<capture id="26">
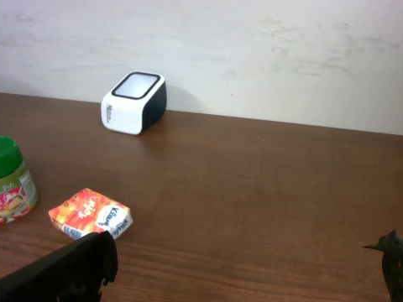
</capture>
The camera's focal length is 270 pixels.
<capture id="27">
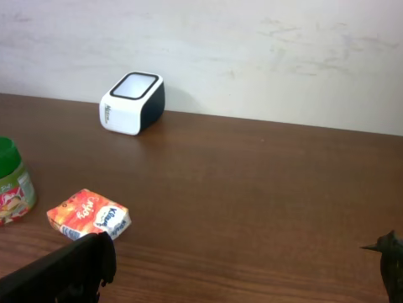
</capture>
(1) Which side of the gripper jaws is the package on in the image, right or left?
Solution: left
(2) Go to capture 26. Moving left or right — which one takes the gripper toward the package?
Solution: left
